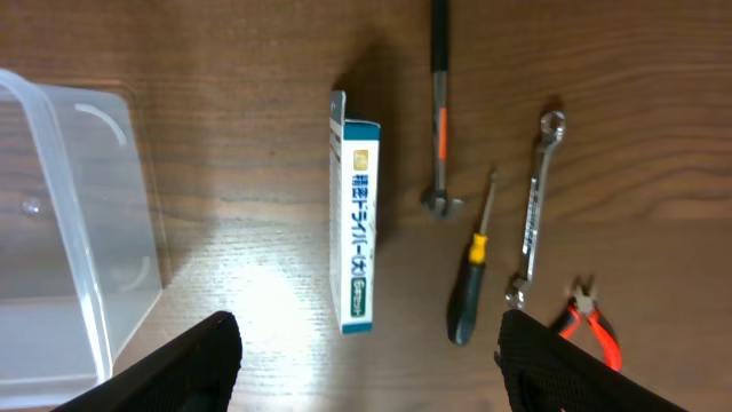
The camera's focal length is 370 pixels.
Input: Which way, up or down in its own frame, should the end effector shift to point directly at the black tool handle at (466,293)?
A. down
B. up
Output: A.
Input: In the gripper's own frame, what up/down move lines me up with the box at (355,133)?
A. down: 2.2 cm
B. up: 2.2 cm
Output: B.
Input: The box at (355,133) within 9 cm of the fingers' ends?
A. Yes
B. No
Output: B.
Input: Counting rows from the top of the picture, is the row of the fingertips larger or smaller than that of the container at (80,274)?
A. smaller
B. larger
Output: B.
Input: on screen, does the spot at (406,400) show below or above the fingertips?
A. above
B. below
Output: B.
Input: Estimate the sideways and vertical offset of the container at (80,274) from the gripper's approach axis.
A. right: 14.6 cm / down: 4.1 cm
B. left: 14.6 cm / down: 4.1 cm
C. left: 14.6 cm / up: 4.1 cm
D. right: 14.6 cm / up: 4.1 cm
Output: B.
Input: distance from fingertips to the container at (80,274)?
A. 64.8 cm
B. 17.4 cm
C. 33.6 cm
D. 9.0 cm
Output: B.
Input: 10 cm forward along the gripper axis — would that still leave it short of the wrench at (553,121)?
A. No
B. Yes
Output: B.
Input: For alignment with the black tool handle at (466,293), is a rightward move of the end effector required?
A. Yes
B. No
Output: A.
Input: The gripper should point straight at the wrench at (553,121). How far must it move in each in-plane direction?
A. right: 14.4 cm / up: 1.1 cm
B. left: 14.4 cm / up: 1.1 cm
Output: A.
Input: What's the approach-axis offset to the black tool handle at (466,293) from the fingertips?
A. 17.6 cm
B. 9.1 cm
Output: A.
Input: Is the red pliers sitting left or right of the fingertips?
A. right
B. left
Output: A.
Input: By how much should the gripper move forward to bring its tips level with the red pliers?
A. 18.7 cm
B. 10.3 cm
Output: A.
